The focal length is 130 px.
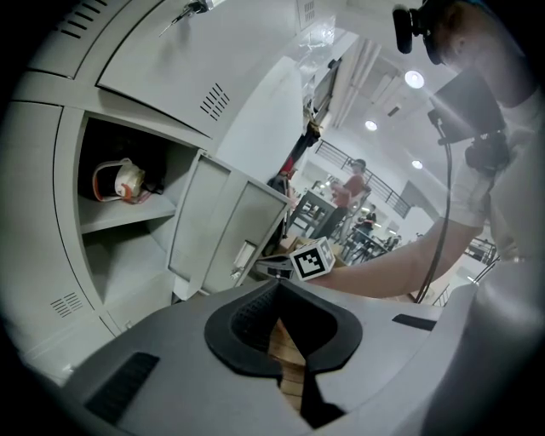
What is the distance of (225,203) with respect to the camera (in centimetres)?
31.3

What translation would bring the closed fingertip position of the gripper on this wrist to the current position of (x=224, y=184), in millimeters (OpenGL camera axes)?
(-133, 137, -188)

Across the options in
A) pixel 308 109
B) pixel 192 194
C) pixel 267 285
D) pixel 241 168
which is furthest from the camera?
pixel 308 109

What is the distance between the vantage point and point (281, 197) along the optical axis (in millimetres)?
312

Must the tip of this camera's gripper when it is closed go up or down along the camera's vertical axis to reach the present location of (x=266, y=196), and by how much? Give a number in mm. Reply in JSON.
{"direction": "up", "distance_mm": 108}

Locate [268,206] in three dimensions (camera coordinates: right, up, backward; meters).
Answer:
(-0.017, 0.030, -0.322)

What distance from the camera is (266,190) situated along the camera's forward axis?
1.000ft

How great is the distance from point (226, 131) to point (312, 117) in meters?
1.197

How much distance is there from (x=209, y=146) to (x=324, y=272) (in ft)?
1.279

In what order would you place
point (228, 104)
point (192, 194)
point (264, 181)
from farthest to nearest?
point (264, 181) > point (192, 194) > point (228, 104)

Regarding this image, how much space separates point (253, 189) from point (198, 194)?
14.5 centimetres

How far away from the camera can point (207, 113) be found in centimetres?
20.5

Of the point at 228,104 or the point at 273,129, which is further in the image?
the point at 273,129

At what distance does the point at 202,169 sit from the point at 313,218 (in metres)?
1.531

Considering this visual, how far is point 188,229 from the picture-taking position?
330 millimetres

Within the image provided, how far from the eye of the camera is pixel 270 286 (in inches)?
3.61

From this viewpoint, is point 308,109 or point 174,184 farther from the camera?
point 308,109

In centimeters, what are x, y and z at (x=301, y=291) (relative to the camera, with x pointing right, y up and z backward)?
(1.8, -5.2, -8.3)

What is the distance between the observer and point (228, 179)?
0.293 meters

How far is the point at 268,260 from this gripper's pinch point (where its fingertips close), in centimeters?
25.0

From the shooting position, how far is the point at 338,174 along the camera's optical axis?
5421 mm

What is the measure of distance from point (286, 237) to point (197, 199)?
0.751 m

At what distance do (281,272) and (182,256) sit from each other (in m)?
0.323

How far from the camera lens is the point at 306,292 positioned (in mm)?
82

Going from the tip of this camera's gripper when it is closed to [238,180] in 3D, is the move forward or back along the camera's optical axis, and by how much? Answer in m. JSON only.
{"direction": "forward", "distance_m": 0.186}

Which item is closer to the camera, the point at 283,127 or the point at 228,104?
the point at 228,104

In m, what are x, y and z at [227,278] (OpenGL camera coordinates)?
(-0.157, -0.200, -0.388)
